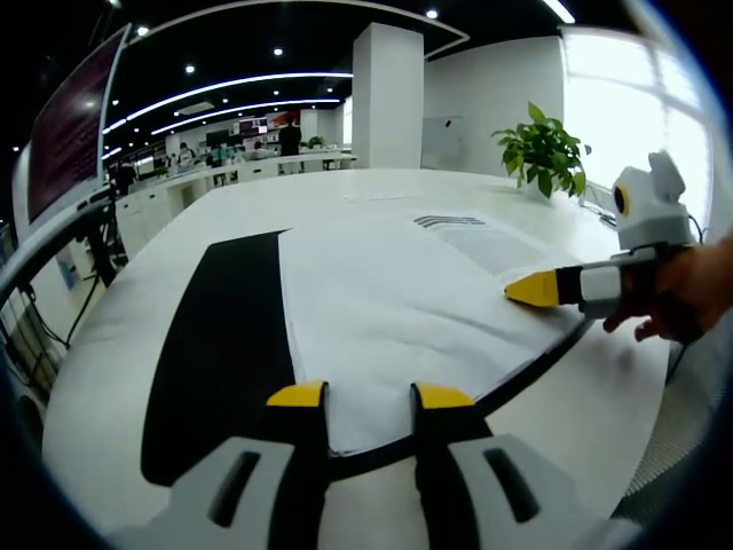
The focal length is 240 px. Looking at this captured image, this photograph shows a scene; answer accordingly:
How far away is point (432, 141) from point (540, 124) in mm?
2962

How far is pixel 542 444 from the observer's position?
8.0 cm

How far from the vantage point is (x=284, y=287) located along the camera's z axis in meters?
0.207

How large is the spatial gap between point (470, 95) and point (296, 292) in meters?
3.543

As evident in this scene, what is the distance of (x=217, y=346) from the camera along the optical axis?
0.468 ft

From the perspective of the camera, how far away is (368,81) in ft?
7.049

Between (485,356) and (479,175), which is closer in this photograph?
(485,356)

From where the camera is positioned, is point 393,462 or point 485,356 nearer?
point 393,462

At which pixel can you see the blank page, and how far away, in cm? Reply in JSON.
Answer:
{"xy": [389, 311], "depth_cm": 17.6}

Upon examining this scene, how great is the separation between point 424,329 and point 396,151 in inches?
116.41

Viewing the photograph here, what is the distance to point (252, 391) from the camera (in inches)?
4.57

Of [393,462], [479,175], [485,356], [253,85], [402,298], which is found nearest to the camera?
[393,462]

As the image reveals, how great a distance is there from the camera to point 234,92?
386.2 centimetres

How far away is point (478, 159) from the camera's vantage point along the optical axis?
2.587 metres

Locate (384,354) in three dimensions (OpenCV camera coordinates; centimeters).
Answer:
(0.9, 4.9, 14.1)

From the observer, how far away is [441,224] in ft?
1.090

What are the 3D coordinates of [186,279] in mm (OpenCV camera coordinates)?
(-211, 5, 220)

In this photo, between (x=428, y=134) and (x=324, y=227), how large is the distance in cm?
360.4

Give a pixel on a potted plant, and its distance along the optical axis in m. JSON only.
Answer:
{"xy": [544, 150], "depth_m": 0.583}
